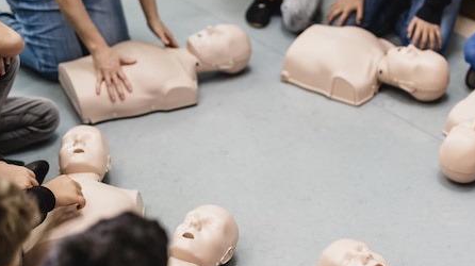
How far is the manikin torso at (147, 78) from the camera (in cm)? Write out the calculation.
Edges: (61, 85), (197, 60)
Real size ~ 36.9 cm
Size in the image = sqrt((197 - 61)**2 + (85 - 60)**2) = 138 px
Focal length ~ 690 px
Distance from the camera = focal length * real size / size in the image = 690 * 36.9 / 138 = 184.5 cm
